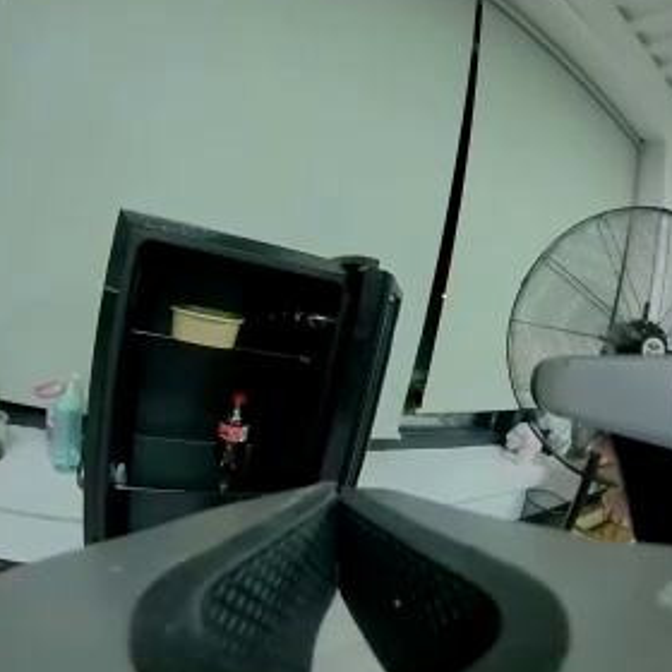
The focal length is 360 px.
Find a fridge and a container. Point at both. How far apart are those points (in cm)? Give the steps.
Fridge: at (306, 361), depth: about 64.7 cm
Container: at (205, 327), depth: about 54.3 cm
Offset across the image: about 16.5 cm
Depth offset = 64.7 - 54.3 = 10.4 cm
Total distance = sqrt(offset across the image^2 + depth offset^2) = sqrt(16.5^2 + 10.4^2) = 19.5 cm
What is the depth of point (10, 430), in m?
0.875
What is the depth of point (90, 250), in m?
0.889
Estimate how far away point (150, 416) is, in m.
0.750
